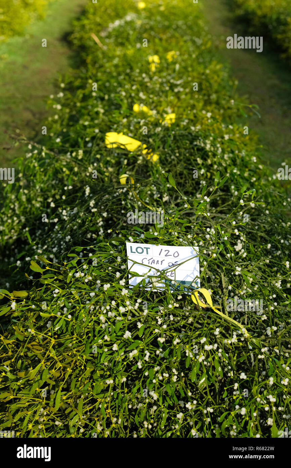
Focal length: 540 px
How much larger is the depth of the point at column 133, row 146 than that of the point at column 268, row 391 in millimetres? A rough figure will do.
Answer:
500 millimetres
Estimate the camera's range to the yellow ribbon @ column 211, row 305. In millimetres, please. A rough figure will do.
Answer:
1076 millimetres
Is the gap between the camera and the point at column 164, row 377 smaller than 2400 millimetres? (Y/N)
Answer:
Y
What's the range from the camera to the white paper sign @ column 163, row 264 in millimetres? A rough figure will do.
Answer:
1146 millimetres
Estimate, in the real 3D scene, the distance from the yellow ribbon @ column 211, row 305 to the white paper sign @ column 163, row 264. In millimetres, please. A rough figure will do.
Answer:
140 millimetres
Please determine how far apart the point at column 145, row 218 and the point at column 268, row 391 are. In millimetres, please. A rough figure will do.
Answer:
484 millimetres
From where this photo was taken, how far away is the point at column 145, row 218 in millimetres? A rough figure will do.
Answer:
1285 millimetres
Estimate the distance that separates the point at column 133, row 146 and the point at column 164, row 377. In millimetres, please. A rough figure will do.
Answer:
717 millimetres
